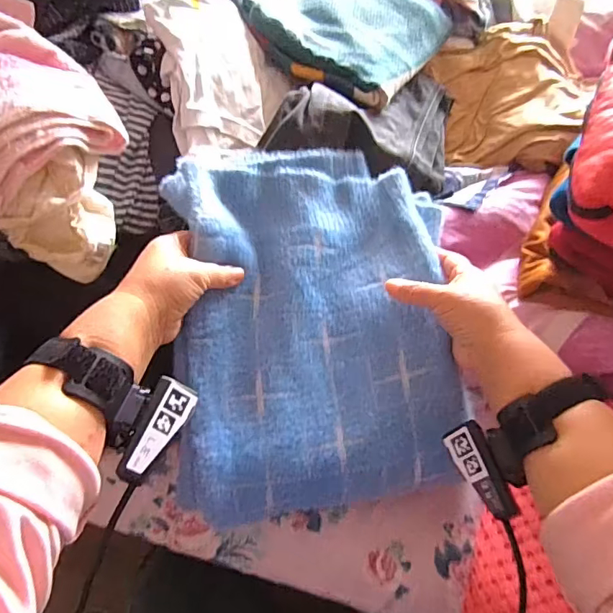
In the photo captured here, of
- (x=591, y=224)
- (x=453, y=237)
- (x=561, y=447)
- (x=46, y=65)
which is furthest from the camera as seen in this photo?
(x=453, y=237)

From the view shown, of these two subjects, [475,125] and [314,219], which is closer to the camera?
[314,219]

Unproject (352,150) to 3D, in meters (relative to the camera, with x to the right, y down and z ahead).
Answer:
(0.048, -0.163, 0.503)

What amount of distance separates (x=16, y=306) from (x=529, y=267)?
1.757ft

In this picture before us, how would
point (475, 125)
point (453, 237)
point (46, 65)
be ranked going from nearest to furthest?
point (46, 65) → point (453, 237) → point (475, 125)

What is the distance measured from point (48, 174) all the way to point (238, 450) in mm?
282

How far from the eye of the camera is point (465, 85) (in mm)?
668

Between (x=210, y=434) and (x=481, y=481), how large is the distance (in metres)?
0.206

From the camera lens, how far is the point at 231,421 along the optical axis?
390mm

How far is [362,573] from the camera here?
0.419 metres

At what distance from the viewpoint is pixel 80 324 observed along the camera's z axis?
12.78 inches

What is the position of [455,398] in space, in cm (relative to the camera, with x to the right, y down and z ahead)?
(12.5, 7.7, 40.9)

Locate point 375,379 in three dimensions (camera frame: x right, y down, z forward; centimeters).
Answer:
(5.9, 6.2, 41.4)

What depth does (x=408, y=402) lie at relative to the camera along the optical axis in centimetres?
40.7

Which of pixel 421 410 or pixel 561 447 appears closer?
pixel 561 447

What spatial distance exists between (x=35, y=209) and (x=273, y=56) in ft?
1.130

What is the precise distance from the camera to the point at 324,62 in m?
0.562

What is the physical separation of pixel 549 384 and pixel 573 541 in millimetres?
97

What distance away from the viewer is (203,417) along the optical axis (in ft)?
1.264

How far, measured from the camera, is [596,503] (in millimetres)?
270

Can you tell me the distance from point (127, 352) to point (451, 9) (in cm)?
66.1

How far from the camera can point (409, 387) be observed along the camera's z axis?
41.2 cm

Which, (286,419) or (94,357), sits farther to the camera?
(286,419)
